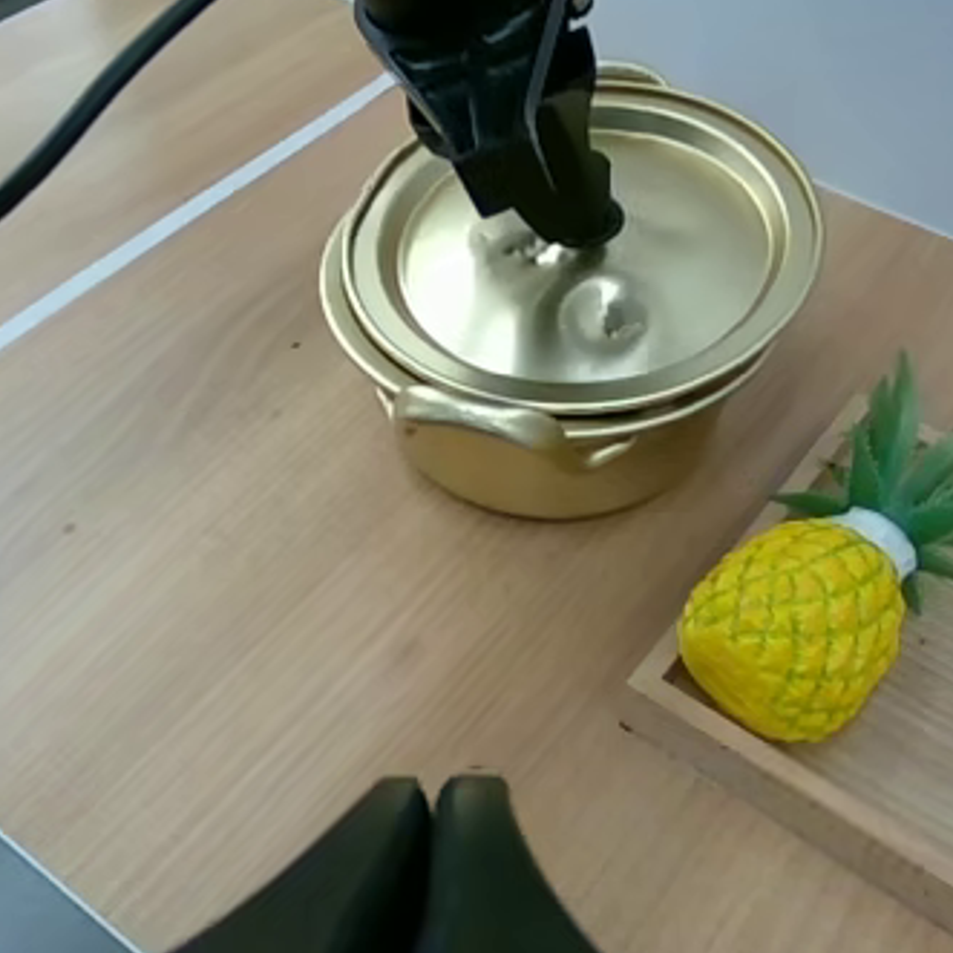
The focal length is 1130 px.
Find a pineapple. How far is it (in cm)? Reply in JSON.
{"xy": [790, 634], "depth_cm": 31.0}
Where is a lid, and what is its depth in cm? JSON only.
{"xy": [493, 312], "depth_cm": 37.5}
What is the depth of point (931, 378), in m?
0.47
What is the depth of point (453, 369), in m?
0.36
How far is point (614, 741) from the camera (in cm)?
35.8
